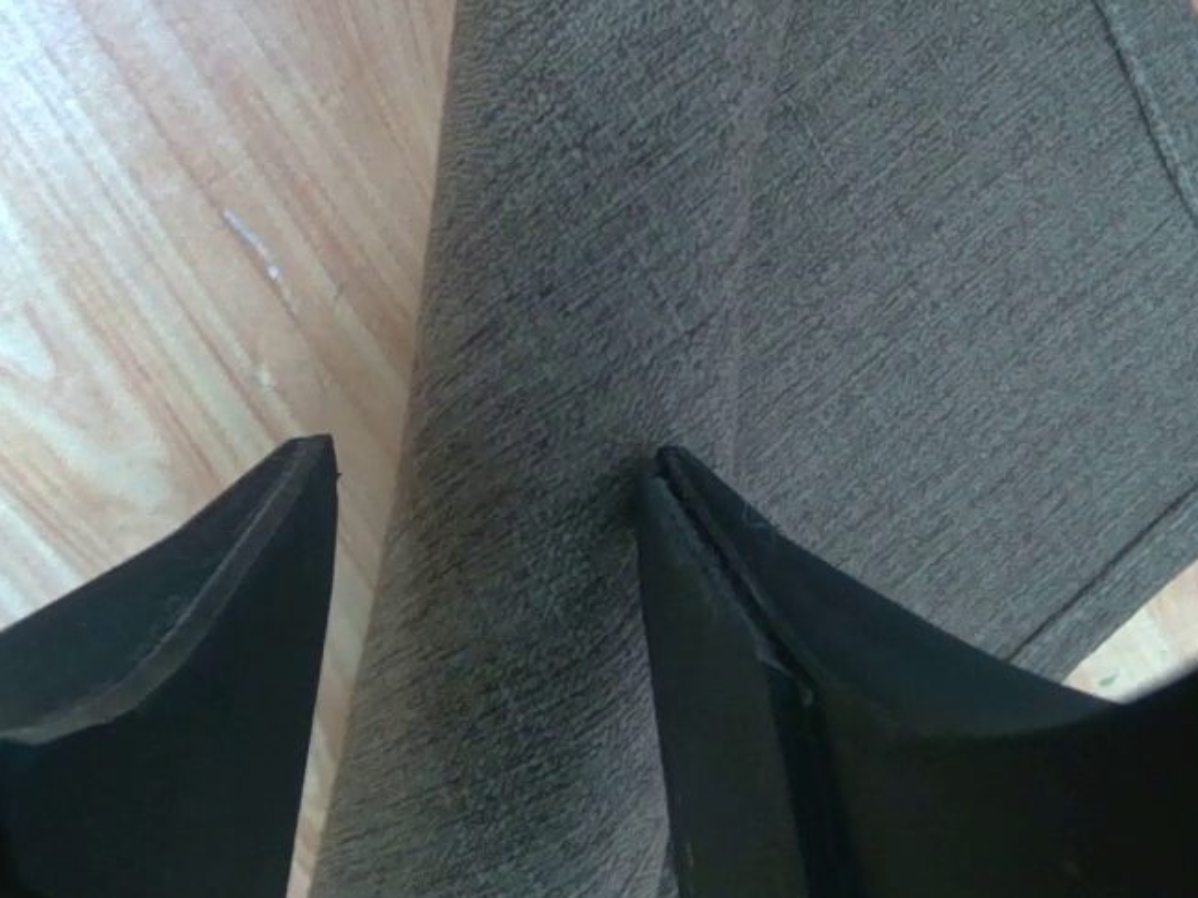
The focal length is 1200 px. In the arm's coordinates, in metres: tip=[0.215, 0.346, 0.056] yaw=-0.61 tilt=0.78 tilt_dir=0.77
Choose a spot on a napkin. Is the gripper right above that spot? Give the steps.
Napkin: at (873, 176)
Spot straight below the gripper: (480, 472)
Error right in the picture ≈ 0.073 m
Error up in the picture ≈ 0.037 m
Picture right, in the arm's axes = (cos(yaw), sin(yaw)) = (cos(-0.61), sin(-0.61)) = (0.820, -0.573)
Picture up, in the arm's axes = (-sin(yaw), cos(yaw)) = (0.573, 0.820)
Move = error right × picture right + error up × picture up = 0.073 × (0.820, -0.573) + 0.037 × (0.573, 0.820) = (0.081, -0.011) m
Goal = tip + move = (0.215, 0.346) + (0.081, -0.011) = (0.296, 0.335) m
Distance to move = √(0.081² + (-0.011)²) = 0.082 m
Lined up (within 0.02 m)? 0.082 ≥ 0.02, so no
